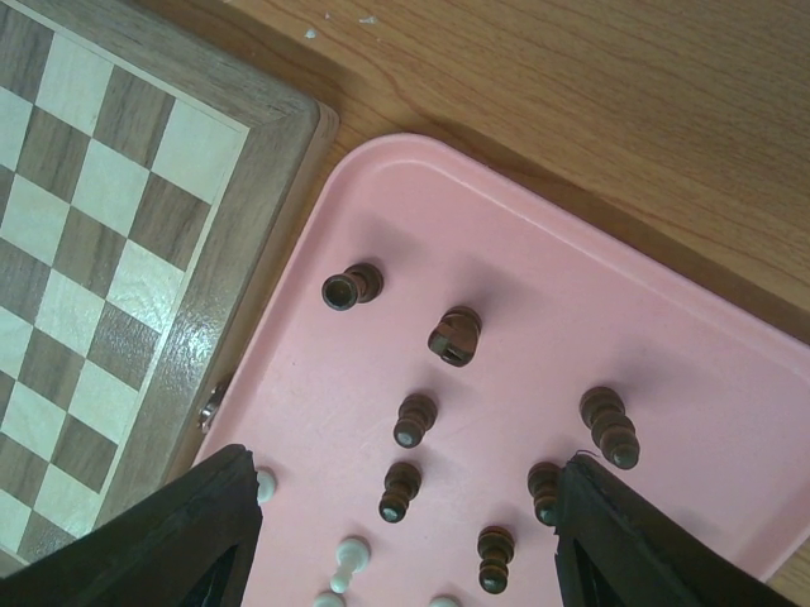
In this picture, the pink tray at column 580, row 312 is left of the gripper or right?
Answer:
right
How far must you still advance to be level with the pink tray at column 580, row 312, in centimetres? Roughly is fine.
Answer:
10 centimetres
